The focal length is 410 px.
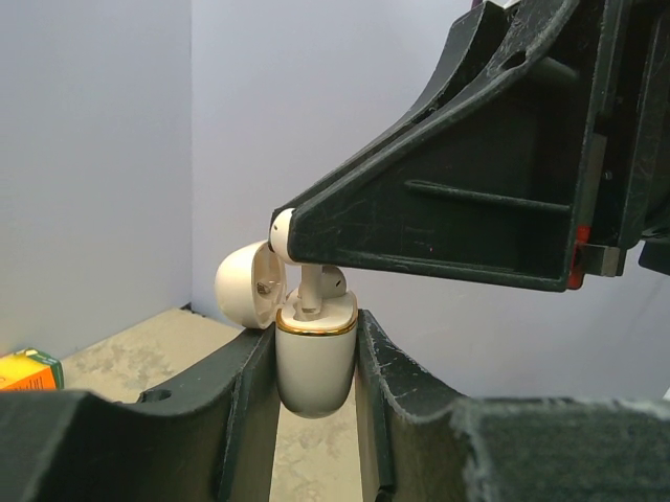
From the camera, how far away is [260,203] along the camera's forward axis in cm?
79.8

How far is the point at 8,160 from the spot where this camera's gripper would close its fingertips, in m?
0.600

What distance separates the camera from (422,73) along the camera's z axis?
62.3 centimetres

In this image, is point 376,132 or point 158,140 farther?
point 158,140

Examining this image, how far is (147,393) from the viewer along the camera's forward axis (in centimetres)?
7.5

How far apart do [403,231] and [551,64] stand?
0.063 m

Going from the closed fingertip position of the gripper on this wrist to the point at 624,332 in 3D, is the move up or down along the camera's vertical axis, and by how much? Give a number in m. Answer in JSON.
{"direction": "down", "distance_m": 0.091}

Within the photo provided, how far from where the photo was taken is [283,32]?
694mm

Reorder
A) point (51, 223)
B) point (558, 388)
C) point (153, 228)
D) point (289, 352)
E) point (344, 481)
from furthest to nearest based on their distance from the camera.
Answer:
point (153, 228) > point (558, 388) > point (51, 223) > point (344, 481) > point (289, 352)

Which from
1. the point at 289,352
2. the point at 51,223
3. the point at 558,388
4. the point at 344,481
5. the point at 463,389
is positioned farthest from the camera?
the point at 463,389

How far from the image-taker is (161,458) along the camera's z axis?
4.9 centimetres

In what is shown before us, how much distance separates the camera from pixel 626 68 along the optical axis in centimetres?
12.0

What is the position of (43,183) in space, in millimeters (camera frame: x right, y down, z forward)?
(-429, -102, 580)

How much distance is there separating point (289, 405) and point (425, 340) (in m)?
0.644

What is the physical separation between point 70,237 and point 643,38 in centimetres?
72.9

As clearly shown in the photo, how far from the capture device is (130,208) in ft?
2.380

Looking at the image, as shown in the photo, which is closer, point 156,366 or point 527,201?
point 527,201

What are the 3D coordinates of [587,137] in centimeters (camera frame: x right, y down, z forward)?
(6.8, -3.3, 11.2)

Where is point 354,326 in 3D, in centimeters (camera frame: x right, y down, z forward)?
(0.4, 2.1, 11.6)

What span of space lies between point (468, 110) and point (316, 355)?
7.9 centimetres

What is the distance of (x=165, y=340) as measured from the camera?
0.752 m

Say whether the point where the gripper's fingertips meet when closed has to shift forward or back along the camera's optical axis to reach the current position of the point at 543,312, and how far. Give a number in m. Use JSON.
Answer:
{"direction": "forward", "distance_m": 0.489}

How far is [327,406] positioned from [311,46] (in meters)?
0.691

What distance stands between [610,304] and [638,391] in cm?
14.3

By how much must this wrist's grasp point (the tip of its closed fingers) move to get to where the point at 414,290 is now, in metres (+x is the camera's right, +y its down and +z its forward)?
(0.135, 0.038, 0.567)

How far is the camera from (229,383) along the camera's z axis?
3.18 inches

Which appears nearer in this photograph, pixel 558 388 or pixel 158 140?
pixel 558 388
